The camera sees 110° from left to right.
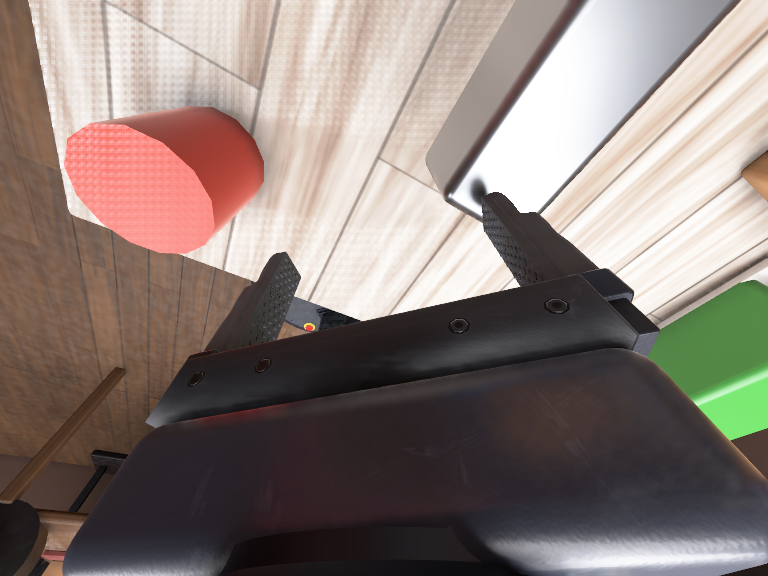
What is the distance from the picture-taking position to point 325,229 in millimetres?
387

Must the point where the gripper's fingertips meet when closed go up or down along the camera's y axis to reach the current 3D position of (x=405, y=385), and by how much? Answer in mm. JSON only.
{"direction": "down", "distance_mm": 47}

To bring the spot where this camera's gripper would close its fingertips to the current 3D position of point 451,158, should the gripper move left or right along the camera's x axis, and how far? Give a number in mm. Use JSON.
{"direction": "right", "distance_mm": 40}

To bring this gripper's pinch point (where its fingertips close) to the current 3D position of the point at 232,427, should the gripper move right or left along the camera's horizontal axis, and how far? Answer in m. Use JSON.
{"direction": "left", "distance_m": 0.031}

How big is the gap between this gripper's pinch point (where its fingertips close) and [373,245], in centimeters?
25.3

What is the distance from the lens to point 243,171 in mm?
283

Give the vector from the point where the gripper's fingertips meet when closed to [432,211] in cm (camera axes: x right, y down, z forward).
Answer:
(6.8, -7.8, 21.8)

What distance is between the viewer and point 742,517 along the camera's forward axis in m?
0.030

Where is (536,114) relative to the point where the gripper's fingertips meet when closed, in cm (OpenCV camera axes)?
(7.1, -5.2, -3.0)

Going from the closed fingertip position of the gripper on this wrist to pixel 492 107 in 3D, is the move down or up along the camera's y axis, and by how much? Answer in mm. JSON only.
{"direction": "up", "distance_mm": 60}

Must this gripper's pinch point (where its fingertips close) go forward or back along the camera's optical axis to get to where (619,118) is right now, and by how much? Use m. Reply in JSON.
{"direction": "back", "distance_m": 0.029}

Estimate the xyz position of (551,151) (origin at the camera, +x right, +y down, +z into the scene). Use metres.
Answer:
(0.083, -0.067, 0.134)

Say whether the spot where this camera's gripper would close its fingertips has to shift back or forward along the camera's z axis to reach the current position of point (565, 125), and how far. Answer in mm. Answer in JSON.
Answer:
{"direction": "back", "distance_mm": 27}

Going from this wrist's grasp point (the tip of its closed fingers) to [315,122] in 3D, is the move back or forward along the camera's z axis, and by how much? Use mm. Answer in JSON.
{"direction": "forward", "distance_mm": 152}

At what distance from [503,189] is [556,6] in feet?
0.235

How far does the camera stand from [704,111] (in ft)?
0.990

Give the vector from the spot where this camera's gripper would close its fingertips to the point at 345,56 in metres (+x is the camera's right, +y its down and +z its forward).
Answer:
(-0.037, -0.204, 0.117)

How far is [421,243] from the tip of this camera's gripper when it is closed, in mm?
258

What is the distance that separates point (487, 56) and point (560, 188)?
0.096 metres

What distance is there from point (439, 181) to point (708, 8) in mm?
116
